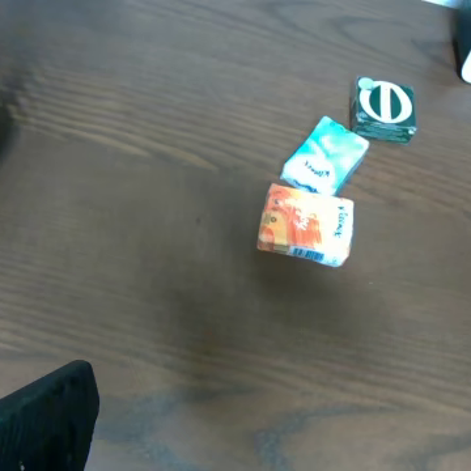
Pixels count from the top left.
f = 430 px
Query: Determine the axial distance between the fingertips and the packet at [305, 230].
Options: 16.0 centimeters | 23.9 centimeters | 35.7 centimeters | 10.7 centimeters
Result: 23.9 centimeters
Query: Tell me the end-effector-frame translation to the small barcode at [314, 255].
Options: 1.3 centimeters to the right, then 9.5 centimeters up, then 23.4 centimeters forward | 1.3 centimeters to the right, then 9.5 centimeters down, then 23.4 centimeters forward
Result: 1.3 centimeters to the right, then 9.5 centimeters down, then 23.4 centimeters forward
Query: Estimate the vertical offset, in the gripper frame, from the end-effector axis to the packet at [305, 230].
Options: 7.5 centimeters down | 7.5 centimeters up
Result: 7.5 centimeters down
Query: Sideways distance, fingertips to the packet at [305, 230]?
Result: 0.5 centimeters to the right
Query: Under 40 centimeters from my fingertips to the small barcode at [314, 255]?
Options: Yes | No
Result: Yes
